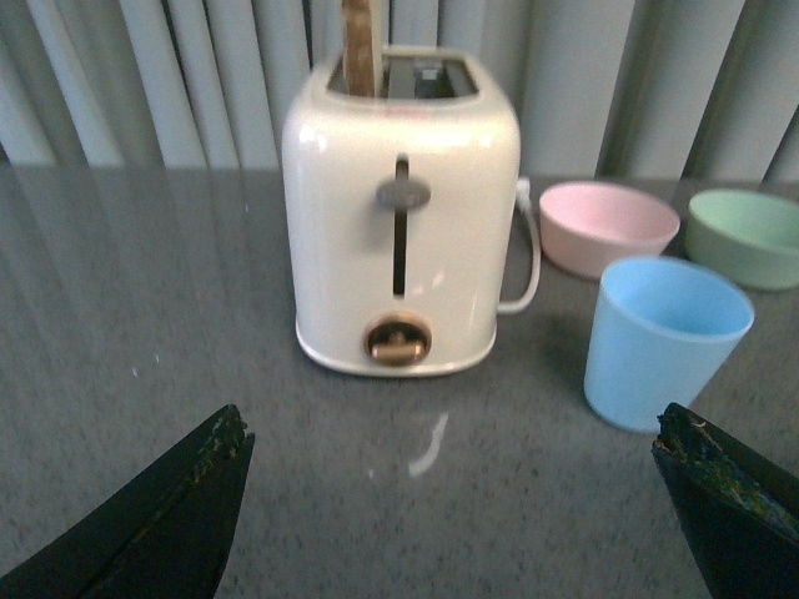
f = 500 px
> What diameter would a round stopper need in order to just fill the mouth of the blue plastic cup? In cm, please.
7.2
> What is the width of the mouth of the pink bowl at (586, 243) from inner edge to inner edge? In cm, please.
10.7
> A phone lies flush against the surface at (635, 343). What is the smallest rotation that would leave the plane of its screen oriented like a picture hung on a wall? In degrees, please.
6
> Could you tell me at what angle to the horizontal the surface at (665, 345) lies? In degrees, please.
85
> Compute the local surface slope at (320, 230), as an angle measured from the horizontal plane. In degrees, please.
87
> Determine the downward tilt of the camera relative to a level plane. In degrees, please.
35
